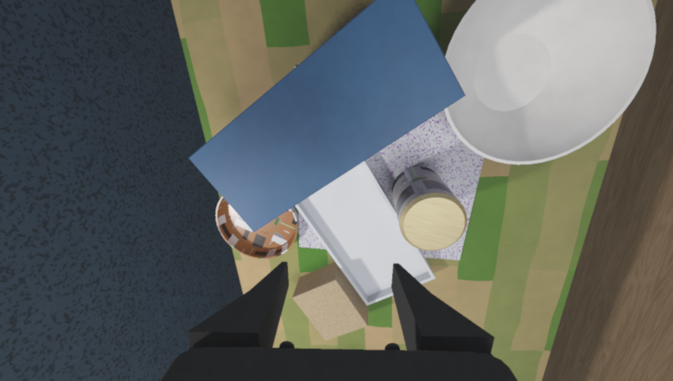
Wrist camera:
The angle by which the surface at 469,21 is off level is 57°.
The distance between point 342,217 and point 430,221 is 16.0 cm.
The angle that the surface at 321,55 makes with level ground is 0°.
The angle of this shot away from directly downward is 22°.
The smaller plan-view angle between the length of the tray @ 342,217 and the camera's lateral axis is 58°.
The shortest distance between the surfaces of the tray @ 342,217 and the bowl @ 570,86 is 11.9 cm.
